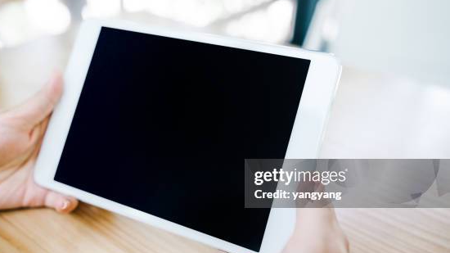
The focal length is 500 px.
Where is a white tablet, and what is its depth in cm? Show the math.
Pixel: (184, 128)
Opposite edges: (49, 124), (321, 133)
Apparent span = √((321 − 49)² + (133 − 124)²) = 272 px
Physical span ≈ 20.0 cm
Distance = focal length × physical span ÷ apparent span = 500 × 20.0 ÷ 272 = 36.8 cm
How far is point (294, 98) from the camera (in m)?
0.349
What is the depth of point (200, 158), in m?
0.359
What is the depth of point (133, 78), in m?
0.390
